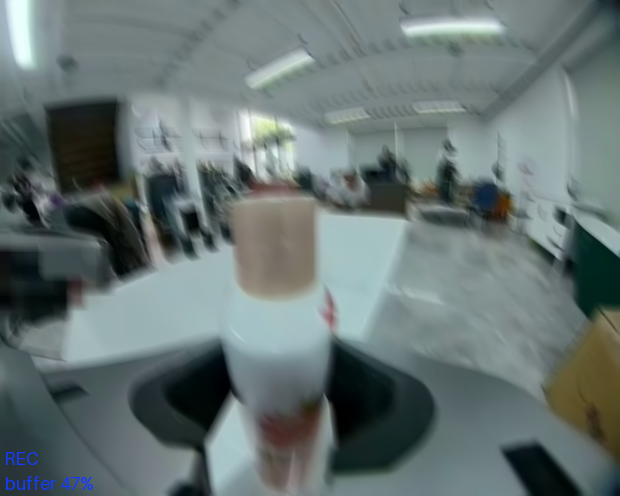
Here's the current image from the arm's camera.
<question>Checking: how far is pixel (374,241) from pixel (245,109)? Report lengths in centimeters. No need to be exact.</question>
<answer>Looks like 434cm.</answer>
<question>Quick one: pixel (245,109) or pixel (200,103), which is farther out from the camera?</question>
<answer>Pixel (245,109) sits farther back.</answer>
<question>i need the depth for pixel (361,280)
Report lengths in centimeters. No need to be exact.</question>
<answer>About 122cm.</answer>
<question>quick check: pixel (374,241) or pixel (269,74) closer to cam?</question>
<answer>I'd say pixel (374,241).</answer>
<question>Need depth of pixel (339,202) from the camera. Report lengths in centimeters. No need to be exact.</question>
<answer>Maybe 267cm.</answer>
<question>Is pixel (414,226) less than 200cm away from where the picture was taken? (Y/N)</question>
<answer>N</answer>
